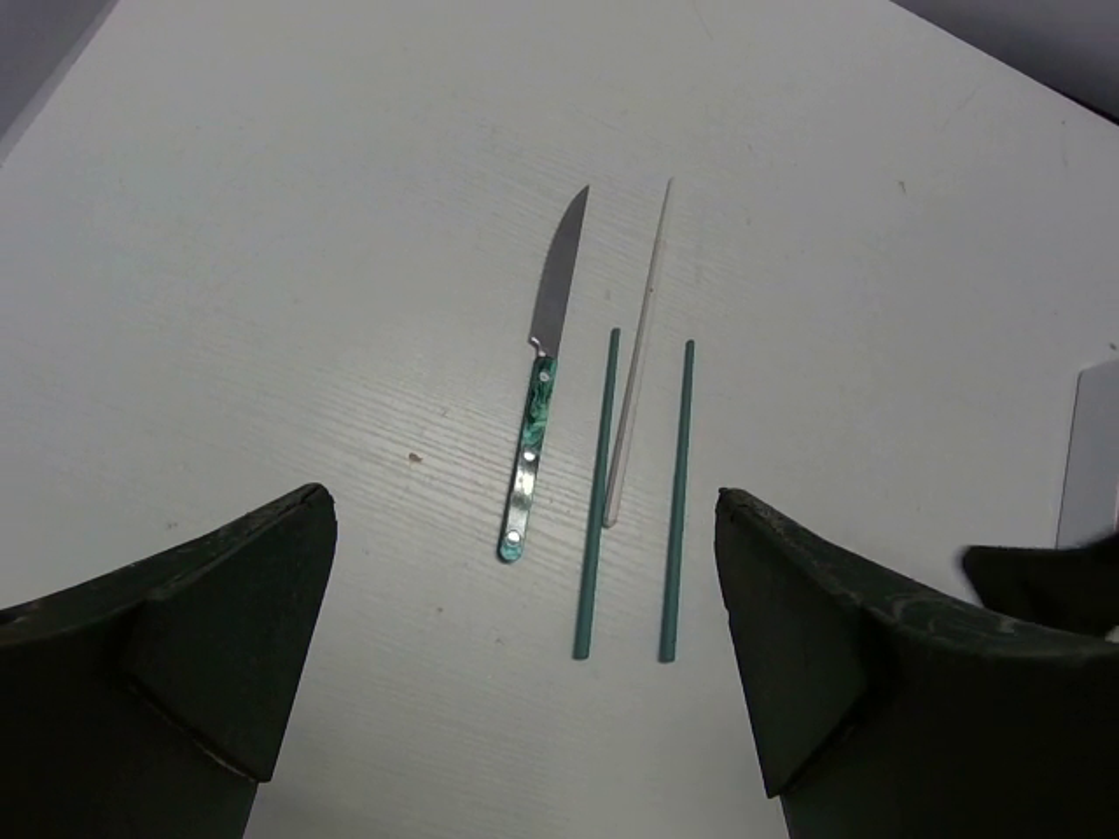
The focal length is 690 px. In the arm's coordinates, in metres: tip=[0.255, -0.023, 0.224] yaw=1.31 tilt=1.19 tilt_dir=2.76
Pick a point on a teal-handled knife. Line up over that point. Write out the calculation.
Teal-handled knife: pixel (549, 313)
Where the gripper would land: (417, 575)
Gap right in the picture ≈ 0.067 m
Gap up in the picture ≈ 0.151 m
Picture right, in the arm's axes = (cos(yaw), sin(yaw)) = (cos(1.31), sin(1.31)) = (0.258, 0.966)
Picture up, in the arm's axes = (-sin(yaw), cos(yaw)) = (-0.966, 0.258)
Move = gap right × picture right + gap up × picture up = 0.067 × (0.258, 0.966) + 0.151 × (-0.966, 0.258) = (-0.129, 0.104) m
Target = tip + move = (0.255, -0.023) + (-0.129, 0.104) = (0.126, 0.081) m
Distance to move = √((-0.129)² + 0.104²) = 0.166 m
Lined up before moving (within 0.02 m)? 0.166 ≥ 0.02, so no
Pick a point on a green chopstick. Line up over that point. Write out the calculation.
Green chopstick: pixel (584, 619)
Where the gripper would land: (417, 575)
Gap right in the picture ≈ 0.088 m
Gap up in the picture ≈ -0.020 m
Picture right, in the arm's axes = (cos(yaw), sin(yaw)) = (cos(1.31), sin(1.31)) = (0.258, 0.966)
Picture up, in the arm's axes = (-sin(yaw), cos(yaw)) = (-0.966, 0.258)
Move = gap right × picture right + gap up × picture up = 0.088 × (0.258, 0.966) + (-0.020) × (-0.966, 0.258) = (0.042, 0.080) m
Target = tip + move = (0.255, -0.023) + (0.042, 0.080) = (0.297, 0.057) m
Distance to move = √(0.042² + 0.080²) = 0.090 m
Lined up before moving (within 0.02 m)? 0.090 ≥ 0.02, so no
